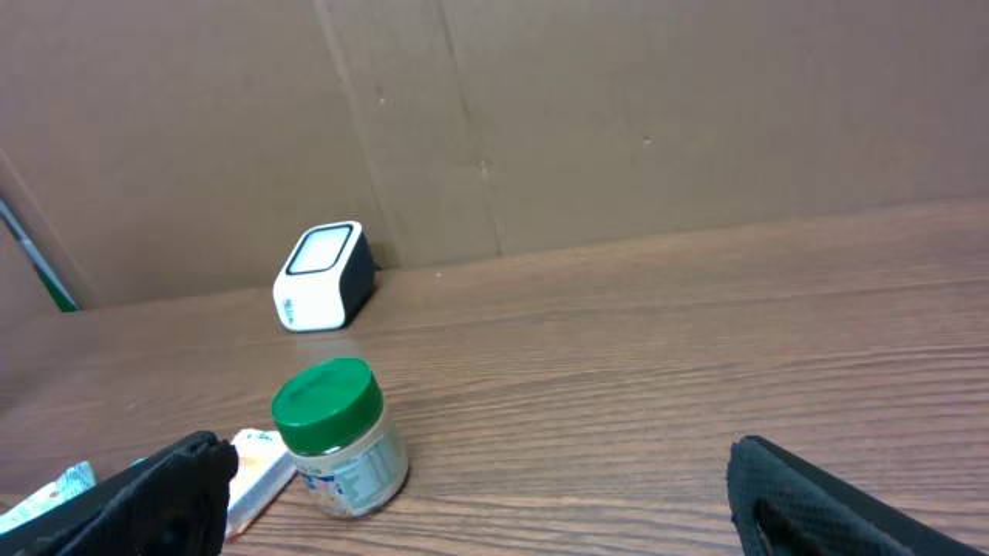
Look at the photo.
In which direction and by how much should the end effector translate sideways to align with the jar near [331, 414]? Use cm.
Left by 9.3 cm
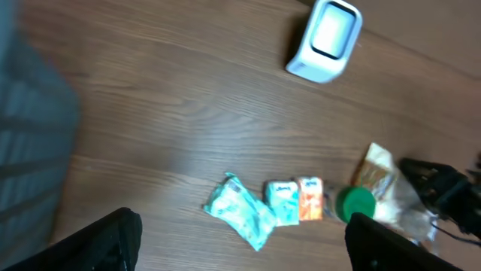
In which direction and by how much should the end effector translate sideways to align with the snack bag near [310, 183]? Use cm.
Right by 12.5 cm
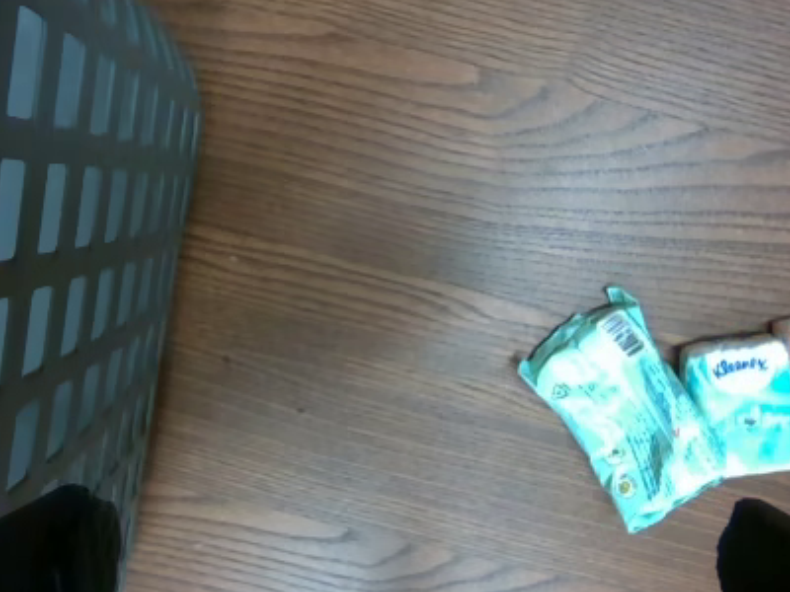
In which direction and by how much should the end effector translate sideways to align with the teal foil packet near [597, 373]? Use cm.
Right by 10.2 cm
